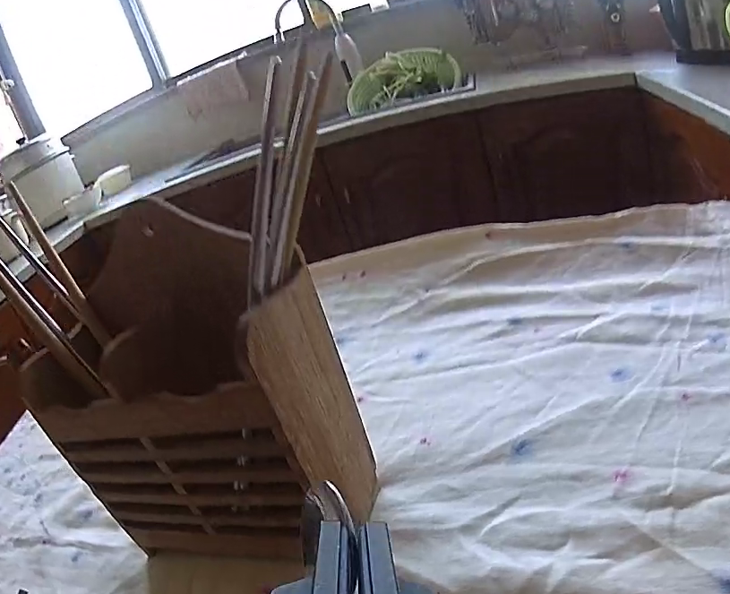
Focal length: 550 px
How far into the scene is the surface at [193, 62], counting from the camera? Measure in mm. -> 1893 mm
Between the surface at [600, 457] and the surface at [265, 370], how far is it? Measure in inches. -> 7.0 in
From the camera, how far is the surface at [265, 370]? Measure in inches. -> 7.8 in
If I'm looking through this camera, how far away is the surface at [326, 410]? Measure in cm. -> 24.3 cm
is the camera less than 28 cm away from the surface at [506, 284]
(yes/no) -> no
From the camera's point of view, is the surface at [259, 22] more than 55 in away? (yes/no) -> yes
